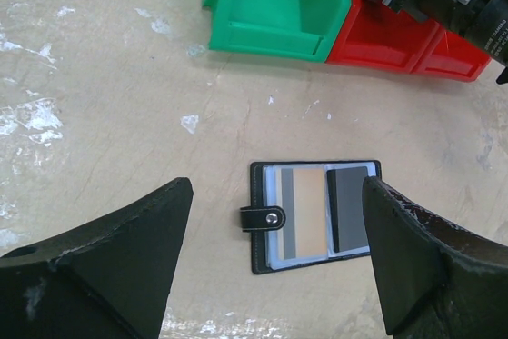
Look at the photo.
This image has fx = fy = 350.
Vertical direction only, in the image: which way is the wallet near column 303, row 215 from the green bin near column 263, row 15, up or down? Down.
Distance check: which is closer to the gripper's fingertips, the card holder near column 261, row 218 or the black card near column 343, row 182? The card holder.
Is my hand over to the right of the wallet near column 303, row 215? No.
